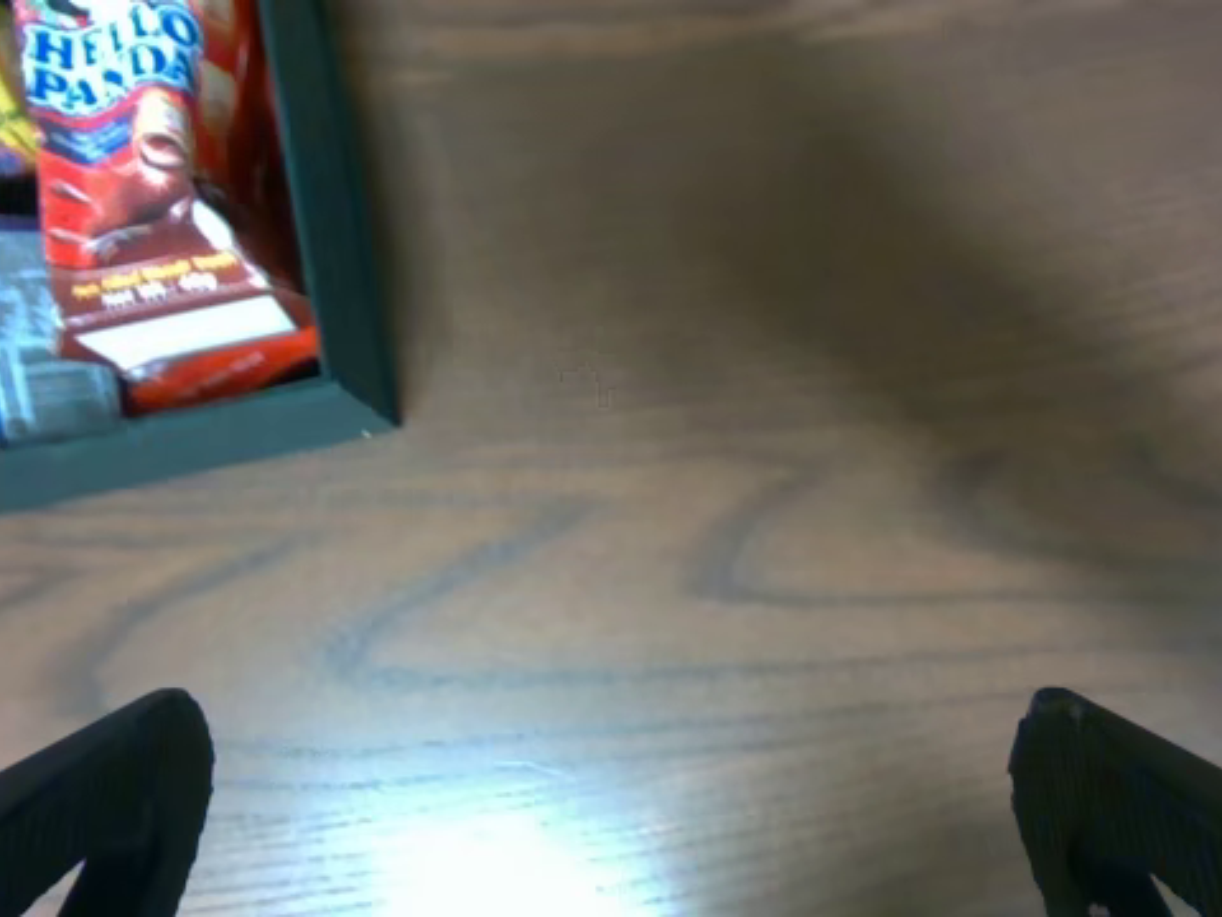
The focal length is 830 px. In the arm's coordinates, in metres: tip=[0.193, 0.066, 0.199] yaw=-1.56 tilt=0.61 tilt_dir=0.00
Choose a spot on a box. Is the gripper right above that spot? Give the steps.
Box: pixel (329, 408)
Where the gripper would land: (605, 655)
Gap right in the image ≈ -0.088 m
Gap up in the image ≈ 0.078 m
Image right, in the arm's axes = (cos(yaw), sin(yaw)) = (cos(-1.56), sin(-1.56)) = (0.011, -1.000)
Image up, in the arm's axes = (-sin(yaw), cos(yaw)) = (1.000, 0.011)
Move = gap right × image right + gap up × image up = -0.088 × (0.011, -1.000) + 0.078 × (1.000, 0.011) = (0.077, 0.089) m
New position = tip + move = (0.193, 0.066) + (0.077, 0.089) = (0.270, 0.155) m
Length of the move = √(0.077² + 0.089²) = 0.118 m
Lined up (within 0.02 m)? 0.118 ≥ 0.02, so no
